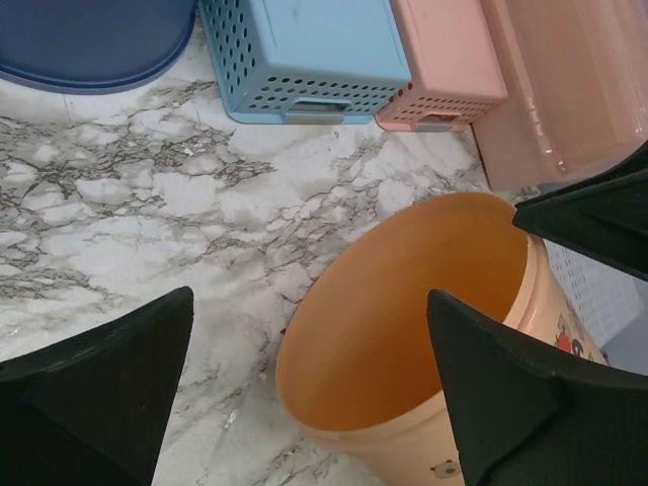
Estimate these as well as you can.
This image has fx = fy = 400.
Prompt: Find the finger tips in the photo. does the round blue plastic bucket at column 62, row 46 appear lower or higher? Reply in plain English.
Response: The round blue plastic bucket at column 62, row 46 is higher in the photo.

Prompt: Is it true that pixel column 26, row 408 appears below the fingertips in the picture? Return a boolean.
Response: True.

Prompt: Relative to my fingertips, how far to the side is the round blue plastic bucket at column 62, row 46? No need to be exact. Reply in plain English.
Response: Best guess: 188 mm left.

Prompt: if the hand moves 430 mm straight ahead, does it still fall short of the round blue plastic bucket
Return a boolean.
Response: false

